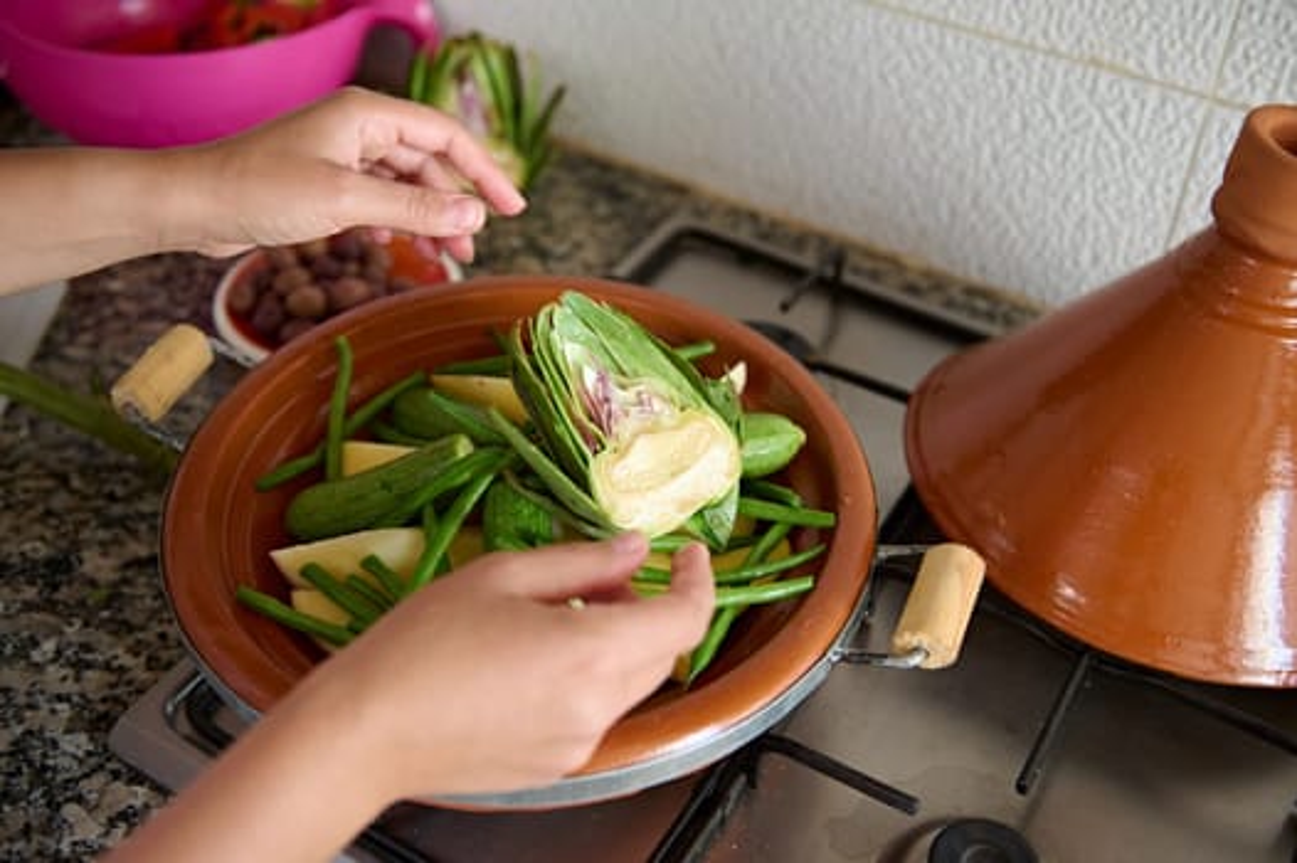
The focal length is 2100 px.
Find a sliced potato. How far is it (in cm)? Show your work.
Position in the image: (351, 553)
Edge pixels: (274, 563), (422, 543)
Apparent span = √((422 - 274)² + (563 - 543)²) = 149 px
Actual span ≈ 5.4 cm
Depth = focal length × actual span / apparent span = 2100 × 5.4 / 149 = 76.1 cm
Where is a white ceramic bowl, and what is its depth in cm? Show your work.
Position in the image: (260, 260)
Edge pixels: (213, 319), (454, 260)
Apparent span = √((454 - 213)² + (319 - 260)²) = 248 px
Actual span ≈ 11.4 cm
Depth = focal length × actual span / apparent span = 2100 × 11.4 / 248 = 96.5 cm
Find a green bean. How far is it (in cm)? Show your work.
Position in the image: (740, 570)
Edge pixels: (637, 578), (822, 553)
Apparent span = √((822 - 637)² + (578 - 553)²) = 187 px
Actual span ≈ 6.7 cm
Depth = focal length × actual span / apparent span = 2100 × 6.7 / 187 = 75.2 cm
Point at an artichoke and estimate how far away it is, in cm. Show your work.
Position in the image: (630, 420)
Edge pixels: (533, 316), (731, 528)
Apparent span = √((731 - 533)² + (528 - 316)²) = 290 px
Actual span ≈ 10.6 cm
Depth = focal length × actual span / apparent span = 2100 × 10.6 / 290 = 76.8 cm
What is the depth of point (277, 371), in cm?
82.5
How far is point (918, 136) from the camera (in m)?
1.017
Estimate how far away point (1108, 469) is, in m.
0.773
